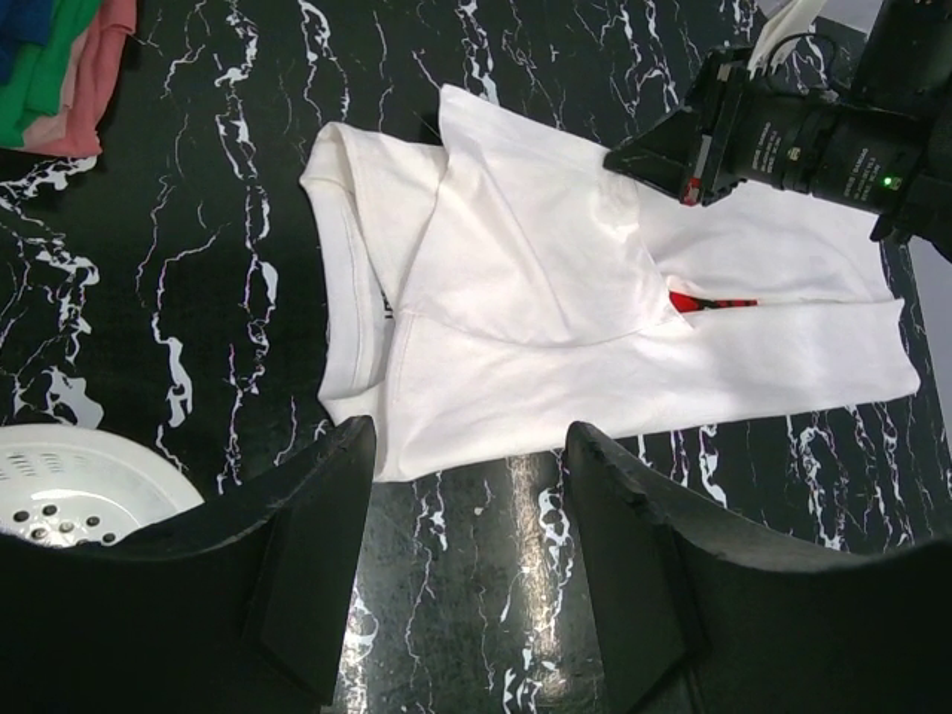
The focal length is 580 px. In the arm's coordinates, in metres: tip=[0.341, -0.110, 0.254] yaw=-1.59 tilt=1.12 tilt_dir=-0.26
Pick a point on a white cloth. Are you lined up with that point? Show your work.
White cloth: at (524, 264)
Where the gripper would land, going straight down: (301, 461)
Gap right in the image ≈ 0.152 m
Gap up in the image ≈ 0.152 m
Image right, in the arm's axes = (cos(yaw), sin(yaw)) = (cos(-1.59), sin(-1.59)) = (-0.019, -1.000)
Image up, in the arm's axes = (-sin(yaw), cos(yaw)) = (1.000, -0.019)
Move = gap right · image right + gap up · image up = 0.152 · (-0.019, -1.000) + 0.152 · (1.000, -0.019) = (0.149, -0.155) m
Goal = tip + move = (0.341, -0.110) + (0.149, -0.155) = (0.490, -0.265) m
Distance to move = √(0.149² + (-0.155)²) = 0.215 m
Lined up (within 0.02 m)? 0.215 ≥ 0.02, so no
